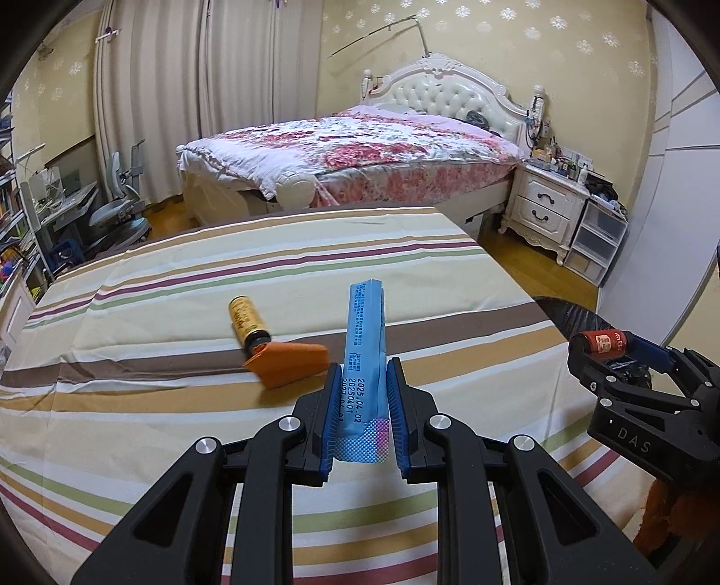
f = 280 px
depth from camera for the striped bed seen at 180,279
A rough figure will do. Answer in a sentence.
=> I'd say 11 in.
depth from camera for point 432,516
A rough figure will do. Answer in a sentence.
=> I'd say 5 in.
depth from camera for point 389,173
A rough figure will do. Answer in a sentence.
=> I'd say 31 in.
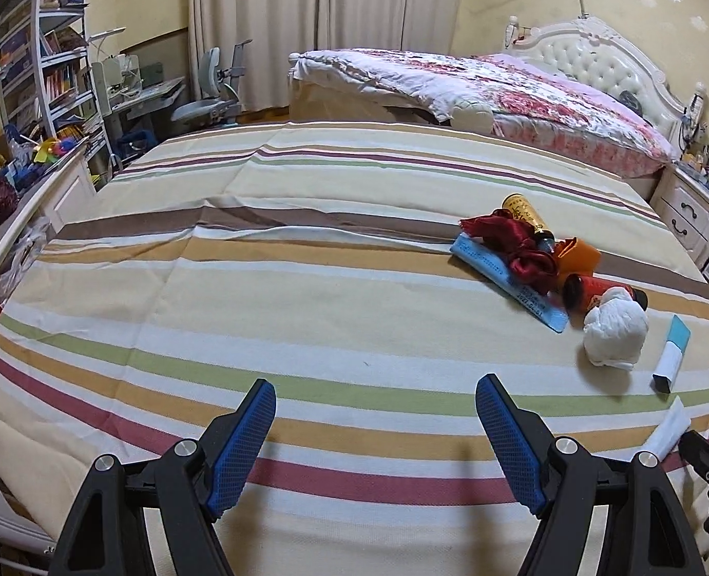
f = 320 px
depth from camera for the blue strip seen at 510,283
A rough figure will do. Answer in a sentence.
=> I'd say 7 in.
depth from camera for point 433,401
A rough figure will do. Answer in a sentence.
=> I'd say 5 in.
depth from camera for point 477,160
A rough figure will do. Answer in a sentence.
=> I'd say 13 in.
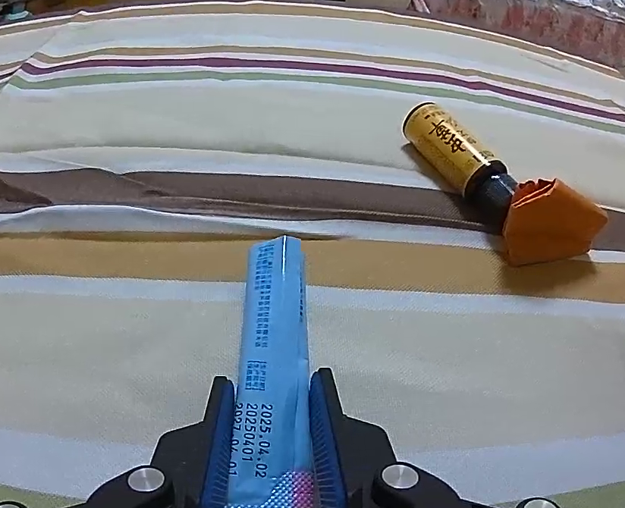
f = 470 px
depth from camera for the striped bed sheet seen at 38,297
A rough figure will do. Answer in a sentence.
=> I'd say 6 in.
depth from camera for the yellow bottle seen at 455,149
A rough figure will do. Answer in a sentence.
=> I'd say 8 in.
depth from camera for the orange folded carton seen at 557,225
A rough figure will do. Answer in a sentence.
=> I'd say 7 in.
